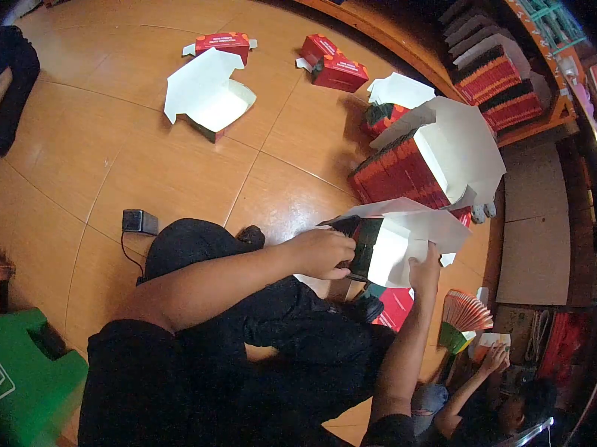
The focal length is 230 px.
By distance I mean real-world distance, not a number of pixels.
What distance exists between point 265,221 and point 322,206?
169 mm

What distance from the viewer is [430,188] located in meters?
0.444

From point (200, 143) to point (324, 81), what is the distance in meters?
0.488

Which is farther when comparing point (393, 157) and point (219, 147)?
point (219, 147)

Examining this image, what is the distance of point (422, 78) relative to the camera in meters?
0.894

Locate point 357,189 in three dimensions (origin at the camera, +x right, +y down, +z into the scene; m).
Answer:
(0.179, -0.102, 0.675)

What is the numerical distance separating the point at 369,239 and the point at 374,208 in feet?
0.186

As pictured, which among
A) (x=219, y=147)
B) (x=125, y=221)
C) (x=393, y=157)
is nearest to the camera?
(x=125, y=221)

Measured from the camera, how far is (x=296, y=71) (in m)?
0.704

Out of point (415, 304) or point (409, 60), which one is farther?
point (409, 60)

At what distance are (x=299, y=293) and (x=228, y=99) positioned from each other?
0.566 meters

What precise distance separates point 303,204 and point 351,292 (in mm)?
315

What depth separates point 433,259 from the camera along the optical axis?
0.432 meters

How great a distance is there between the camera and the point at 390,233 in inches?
20.83

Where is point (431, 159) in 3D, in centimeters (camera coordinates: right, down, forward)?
(34.7, -16.5, 50.7)

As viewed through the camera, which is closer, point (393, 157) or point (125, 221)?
point (125, 221)

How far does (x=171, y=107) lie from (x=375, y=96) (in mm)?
607

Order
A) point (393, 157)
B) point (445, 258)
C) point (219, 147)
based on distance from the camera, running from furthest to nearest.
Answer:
point (445, 258) → point (219, 147) → point (393, 157)

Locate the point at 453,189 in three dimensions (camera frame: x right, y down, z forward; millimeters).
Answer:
(390, -85, 478)

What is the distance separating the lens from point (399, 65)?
88.0 cm

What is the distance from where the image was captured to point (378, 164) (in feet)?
1.784

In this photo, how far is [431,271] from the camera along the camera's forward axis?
416mm

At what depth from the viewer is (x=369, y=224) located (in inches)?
16.56
